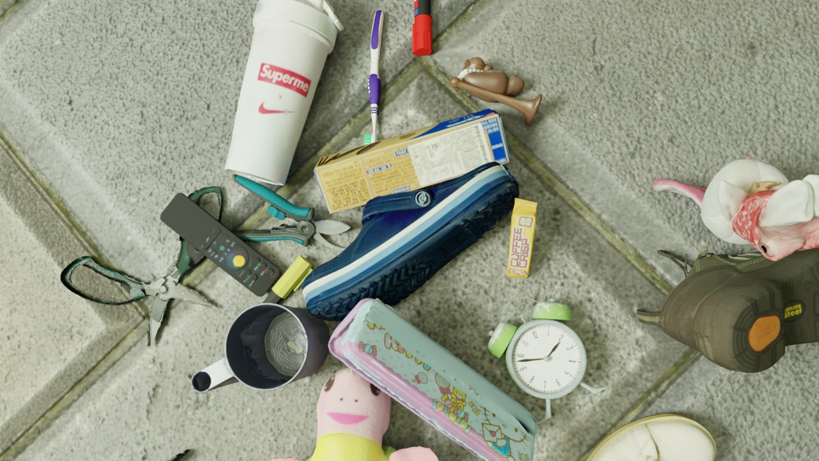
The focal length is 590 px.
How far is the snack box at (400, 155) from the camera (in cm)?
64.7
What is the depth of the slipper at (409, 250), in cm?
62.3
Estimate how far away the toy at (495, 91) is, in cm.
66.2
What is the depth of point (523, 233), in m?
0.609
